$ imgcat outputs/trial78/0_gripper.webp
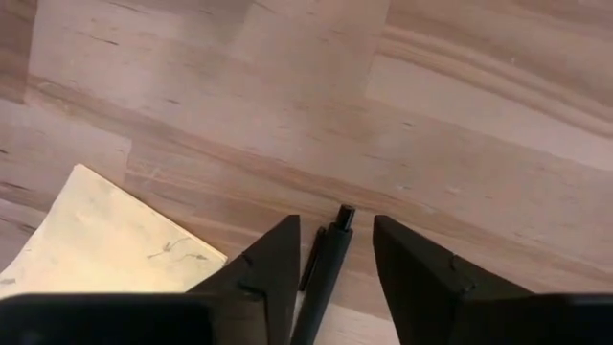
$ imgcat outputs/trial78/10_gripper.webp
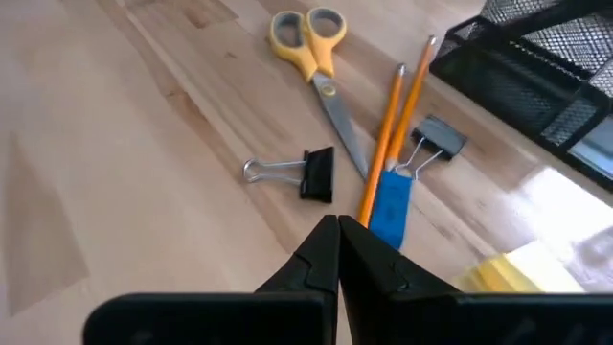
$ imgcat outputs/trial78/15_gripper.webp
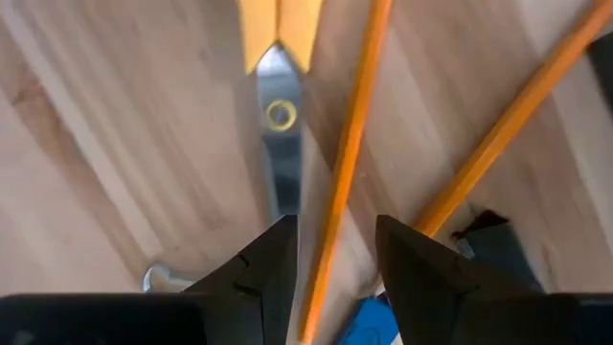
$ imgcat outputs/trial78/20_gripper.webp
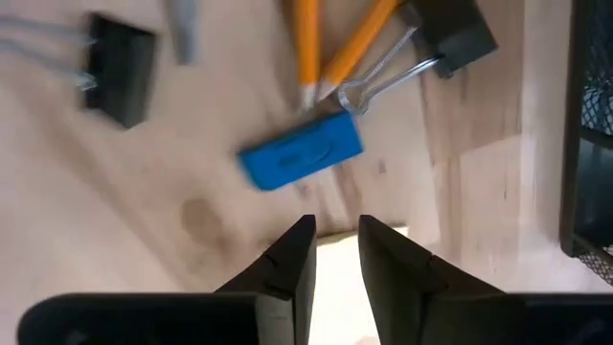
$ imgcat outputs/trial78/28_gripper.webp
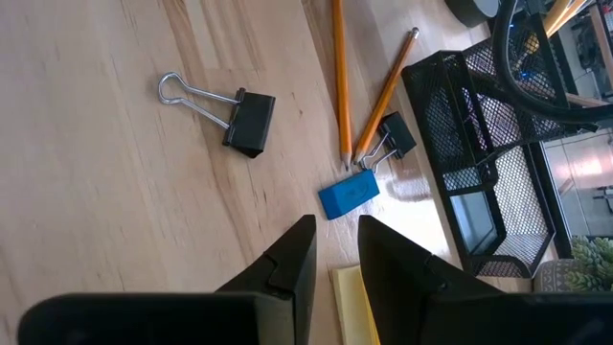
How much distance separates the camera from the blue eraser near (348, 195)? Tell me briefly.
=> The depth is 20.1 cm.
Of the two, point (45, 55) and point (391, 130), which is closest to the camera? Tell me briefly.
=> Point (45, 55) is the nearer one.
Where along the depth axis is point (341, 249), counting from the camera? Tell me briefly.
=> Somewhere near 19.7 cm.
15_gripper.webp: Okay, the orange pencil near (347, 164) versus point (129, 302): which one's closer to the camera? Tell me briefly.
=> Point (129, 302) sits closer.
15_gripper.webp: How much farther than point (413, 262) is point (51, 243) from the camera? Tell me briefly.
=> My estimate is 5.6 cm.
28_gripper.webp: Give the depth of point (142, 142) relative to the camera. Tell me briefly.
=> 13.5 cm, roughly.
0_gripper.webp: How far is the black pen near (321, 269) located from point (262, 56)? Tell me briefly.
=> Close to 9.0 cm.
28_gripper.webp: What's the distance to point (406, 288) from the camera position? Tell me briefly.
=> That's 6.6 cm.
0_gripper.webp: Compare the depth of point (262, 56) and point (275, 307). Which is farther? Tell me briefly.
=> Point (262, 56), I'd say.
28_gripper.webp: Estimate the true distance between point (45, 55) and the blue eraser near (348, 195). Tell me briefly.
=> Estimated: 16.2 cm.
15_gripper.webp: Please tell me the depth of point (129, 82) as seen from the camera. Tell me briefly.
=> Close to 12.0 cm.
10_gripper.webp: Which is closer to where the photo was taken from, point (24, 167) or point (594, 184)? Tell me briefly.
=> It looks like point (24, 167) is nearer.
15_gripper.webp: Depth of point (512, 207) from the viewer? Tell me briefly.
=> About 11.8 cm from the camera.
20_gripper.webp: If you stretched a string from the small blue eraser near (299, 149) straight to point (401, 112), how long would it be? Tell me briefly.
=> About 4.5 cm apart.
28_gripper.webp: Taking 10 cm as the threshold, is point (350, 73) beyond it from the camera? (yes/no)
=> yes
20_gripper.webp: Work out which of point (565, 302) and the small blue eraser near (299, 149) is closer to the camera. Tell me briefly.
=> Point (565, 302).
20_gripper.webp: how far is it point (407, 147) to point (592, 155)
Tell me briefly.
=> approx 9.1 cm
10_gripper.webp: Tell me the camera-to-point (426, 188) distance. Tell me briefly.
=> Point (426, 188) sits about 19.9 cm away.
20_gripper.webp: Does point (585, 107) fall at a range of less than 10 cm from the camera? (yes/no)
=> no
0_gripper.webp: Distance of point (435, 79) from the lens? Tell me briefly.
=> 11.9 cm.
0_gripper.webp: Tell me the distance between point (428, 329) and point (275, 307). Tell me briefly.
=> The distance is about 3.4 cm.
